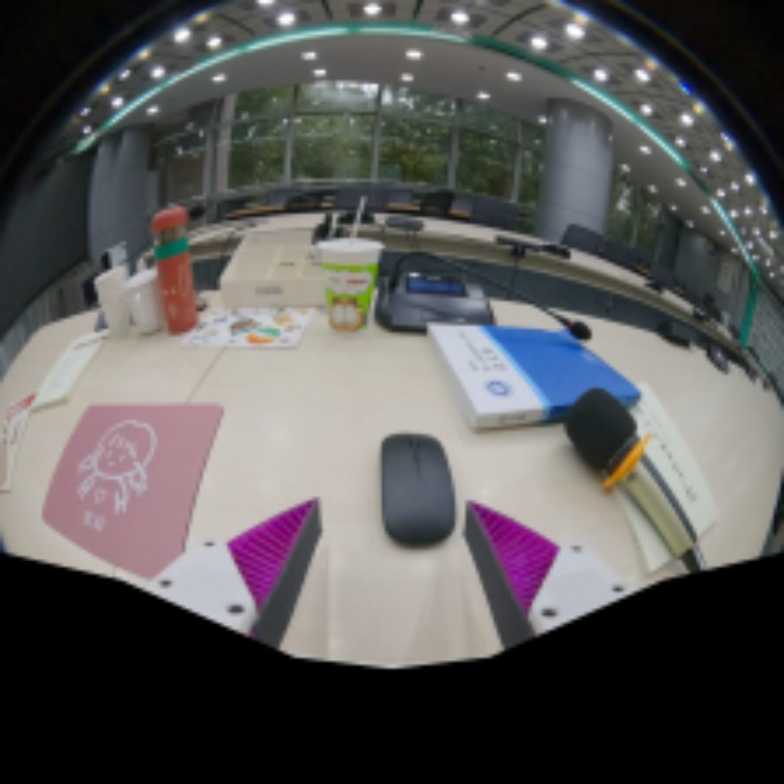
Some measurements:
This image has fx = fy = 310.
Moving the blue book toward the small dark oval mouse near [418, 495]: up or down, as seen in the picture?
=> down
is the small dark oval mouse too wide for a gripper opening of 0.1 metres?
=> no
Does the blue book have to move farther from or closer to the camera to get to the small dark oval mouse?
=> closer
